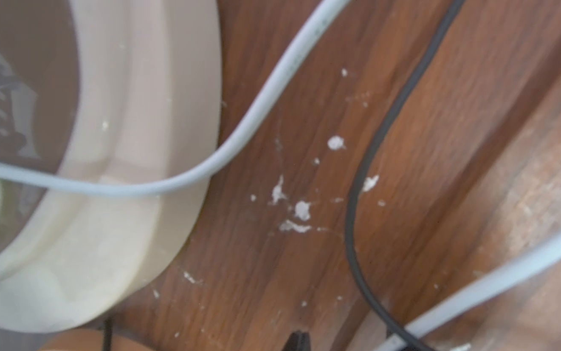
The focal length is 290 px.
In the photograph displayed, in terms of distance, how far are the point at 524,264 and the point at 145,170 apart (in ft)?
0.338

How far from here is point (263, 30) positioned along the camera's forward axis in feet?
0.263

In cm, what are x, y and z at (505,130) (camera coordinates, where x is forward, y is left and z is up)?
(6.0, -5.4, 1.0)

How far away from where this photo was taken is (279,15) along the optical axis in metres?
0.077

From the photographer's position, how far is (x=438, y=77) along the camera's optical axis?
0.208 feet

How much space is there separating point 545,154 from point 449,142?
0.022 meters

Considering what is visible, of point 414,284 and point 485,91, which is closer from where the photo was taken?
point 485,91

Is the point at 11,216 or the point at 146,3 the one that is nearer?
the point at 146,3

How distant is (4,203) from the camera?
102 mm

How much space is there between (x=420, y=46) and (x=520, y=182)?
40 millimetres

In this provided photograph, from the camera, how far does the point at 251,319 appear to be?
11.2cm

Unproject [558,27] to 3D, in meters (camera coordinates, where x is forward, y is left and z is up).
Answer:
(0.051, -0.059, 0.030)

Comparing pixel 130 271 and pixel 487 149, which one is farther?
pixel 130 271

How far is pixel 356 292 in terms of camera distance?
0.294ft

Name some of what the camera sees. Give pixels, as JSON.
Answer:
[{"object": "black cord", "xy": [354, 191]}, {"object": "white cord", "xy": [537, 270]}]

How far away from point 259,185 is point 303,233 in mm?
20

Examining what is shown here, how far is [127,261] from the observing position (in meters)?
0.103

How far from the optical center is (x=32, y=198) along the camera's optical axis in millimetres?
99
